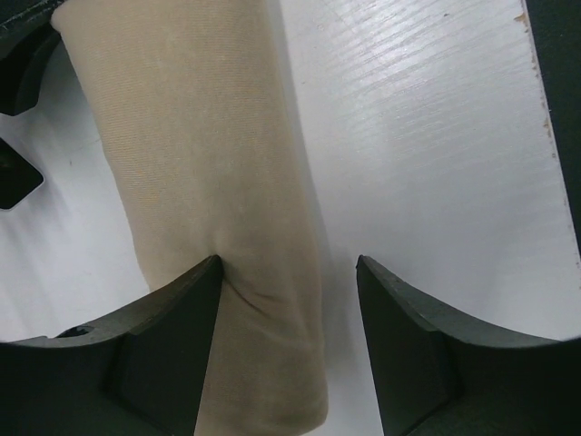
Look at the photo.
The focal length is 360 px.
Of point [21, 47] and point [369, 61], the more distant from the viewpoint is point [21, 47].
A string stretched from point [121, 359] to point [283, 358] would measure 103 millimetres.
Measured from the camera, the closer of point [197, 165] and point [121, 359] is point [121, 359].
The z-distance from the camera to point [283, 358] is 159 millimetres.
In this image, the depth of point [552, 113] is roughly 121 millimetres.
